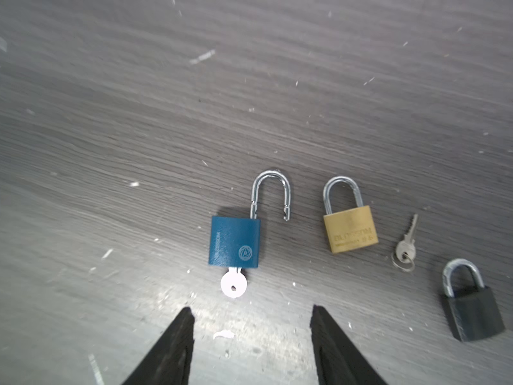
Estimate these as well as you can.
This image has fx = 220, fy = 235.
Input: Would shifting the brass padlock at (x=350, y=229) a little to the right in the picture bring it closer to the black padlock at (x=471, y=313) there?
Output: Yes
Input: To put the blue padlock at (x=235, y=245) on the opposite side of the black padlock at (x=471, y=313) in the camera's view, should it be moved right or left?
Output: Right
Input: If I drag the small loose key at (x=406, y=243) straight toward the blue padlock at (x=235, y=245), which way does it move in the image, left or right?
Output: Left
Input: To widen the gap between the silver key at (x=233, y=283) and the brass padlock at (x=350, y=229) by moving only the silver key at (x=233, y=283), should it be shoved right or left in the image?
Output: Left
